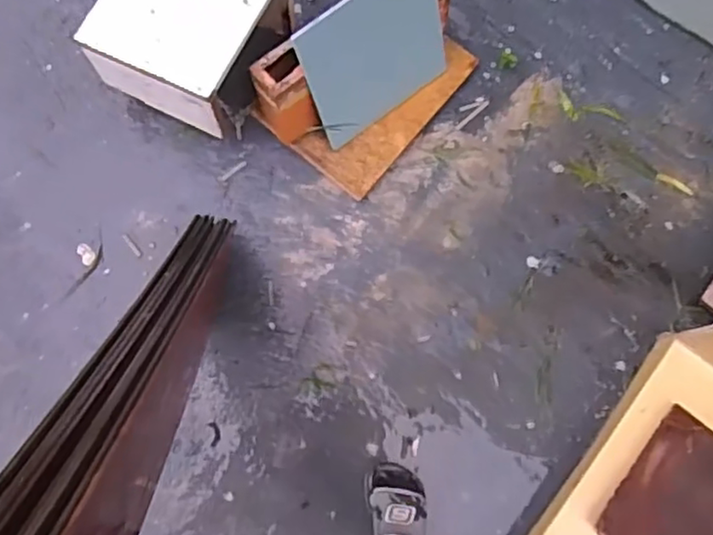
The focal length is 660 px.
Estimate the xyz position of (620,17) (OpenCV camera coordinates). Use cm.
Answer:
(56.5, -53.7, 146.3)

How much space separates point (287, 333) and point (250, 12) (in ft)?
1.99

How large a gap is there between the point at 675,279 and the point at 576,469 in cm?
43.6

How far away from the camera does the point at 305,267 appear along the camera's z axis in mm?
1341

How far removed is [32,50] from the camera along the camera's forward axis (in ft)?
4.46

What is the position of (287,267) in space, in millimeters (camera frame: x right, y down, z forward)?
(-142, 1, 1338)

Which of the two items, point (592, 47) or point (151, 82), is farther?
point (592, 47)

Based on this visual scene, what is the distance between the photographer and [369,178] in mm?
1352

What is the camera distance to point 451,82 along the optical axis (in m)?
1.41

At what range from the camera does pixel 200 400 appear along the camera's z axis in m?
1.28

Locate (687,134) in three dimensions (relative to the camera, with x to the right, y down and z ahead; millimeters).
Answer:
(685, -277, 1426)

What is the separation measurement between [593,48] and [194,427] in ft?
3.76

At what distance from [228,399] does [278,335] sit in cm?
16.0

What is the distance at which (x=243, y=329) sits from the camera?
4.273 feet

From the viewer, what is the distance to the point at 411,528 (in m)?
1.24

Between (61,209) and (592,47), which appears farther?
(592,47)

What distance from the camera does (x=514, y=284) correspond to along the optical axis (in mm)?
1362

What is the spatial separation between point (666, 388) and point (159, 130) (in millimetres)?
1115

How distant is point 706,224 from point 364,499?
0.88 meters

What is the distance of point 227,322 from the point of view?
1.30 meters
